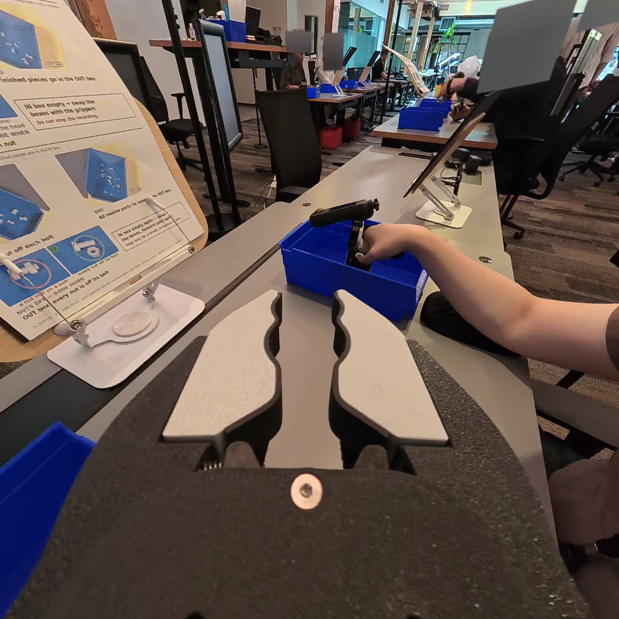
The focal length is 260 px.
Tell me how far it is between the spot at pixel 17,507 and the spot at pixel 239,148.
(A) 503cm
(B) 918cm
A

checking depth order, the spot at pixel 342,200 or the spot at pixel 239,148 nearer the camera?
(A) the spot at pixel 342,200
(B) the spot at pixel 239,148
A

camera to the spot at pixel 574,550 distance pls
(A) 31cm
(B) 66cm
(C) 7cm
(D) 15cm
A

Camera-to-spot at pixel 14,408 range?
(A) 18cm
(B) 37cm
B

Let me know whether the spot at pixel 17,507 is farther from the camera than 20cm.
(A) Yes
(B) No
A

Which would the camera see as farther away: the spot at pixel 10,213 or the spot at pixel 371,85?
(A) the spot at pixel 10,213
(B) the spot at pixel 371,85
B

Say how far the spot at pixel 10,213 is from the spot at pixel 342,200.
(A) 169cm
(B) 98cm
B

